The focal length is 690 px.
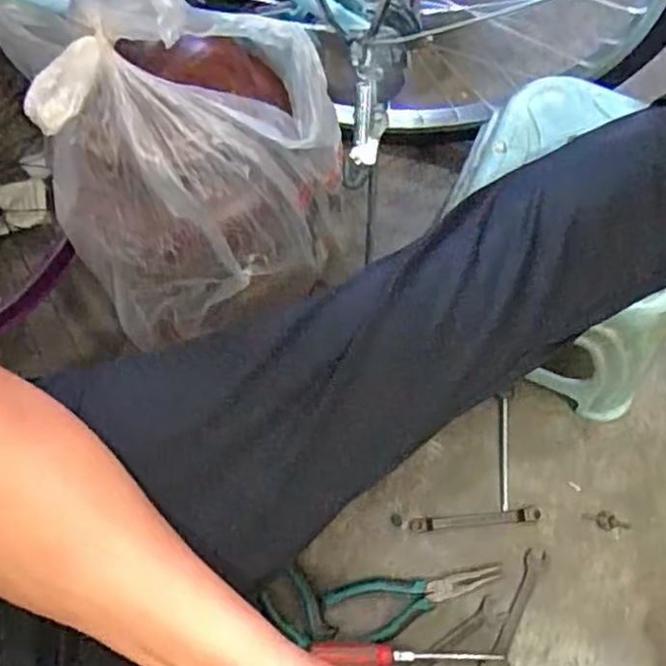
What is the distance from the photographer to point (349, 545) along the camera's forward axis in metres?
0.75

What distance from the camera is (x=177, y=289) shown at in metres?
0.62

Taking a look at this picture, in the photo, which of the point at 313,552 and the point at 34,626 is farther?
the point at 313,552

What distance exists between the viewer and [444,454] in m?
0.79

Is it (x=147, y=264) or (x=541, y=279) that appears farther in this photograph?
(x=147, y=264)

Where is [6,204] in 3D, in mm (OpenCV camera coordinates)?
(-391, -153, 863)

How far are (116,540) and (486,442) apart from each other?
574 mm

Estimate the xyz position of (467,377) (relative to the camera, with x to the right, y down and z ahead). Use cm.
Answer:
(9.5, 3.2, 48.2)

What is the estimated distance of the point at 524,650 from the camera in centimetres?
70.1

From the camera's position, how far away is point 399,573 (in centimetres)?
73.8

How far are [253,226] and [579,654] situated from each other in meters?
0.55

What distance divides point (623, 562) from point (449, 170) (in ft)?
1.67

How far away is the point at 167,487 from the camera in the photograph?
1.361 ft

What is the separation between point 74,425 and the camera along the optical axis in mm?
363

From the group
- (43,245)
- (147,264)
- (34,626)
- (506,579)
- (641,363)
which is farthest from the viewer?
(43,245)

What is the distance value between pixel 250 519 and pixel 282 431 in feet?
0.20

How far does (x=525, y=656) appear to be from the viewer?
699 millimetres

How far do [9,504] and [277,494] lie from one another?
0.17 m

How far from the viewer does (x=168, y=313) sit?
65.0 cm

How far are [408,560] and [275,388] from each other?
1.290 ft

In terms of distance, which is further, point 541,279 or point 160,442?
point 541,279

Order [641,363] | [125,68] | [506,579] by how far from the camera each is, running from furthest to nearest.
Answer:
[506,579] > [641,363] > [125,68]

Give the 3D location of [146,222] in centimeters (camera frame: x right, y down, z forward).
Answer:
(-14.4, -8.5, 54.8)
